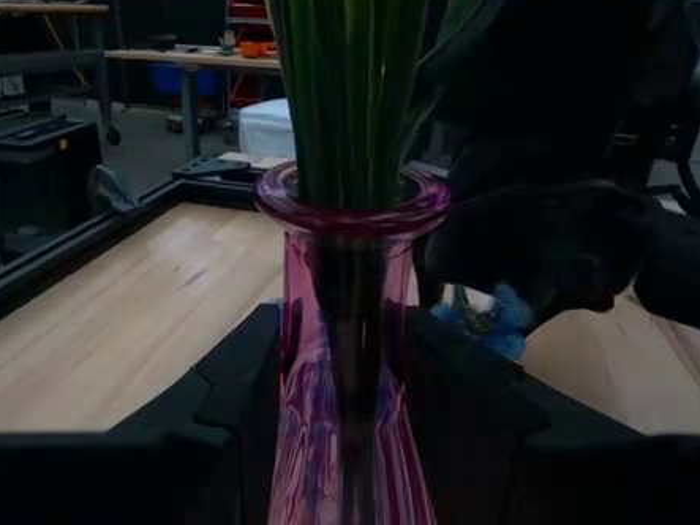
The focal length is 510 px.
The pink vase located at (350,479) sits 1 in from the gripper's fingertips.
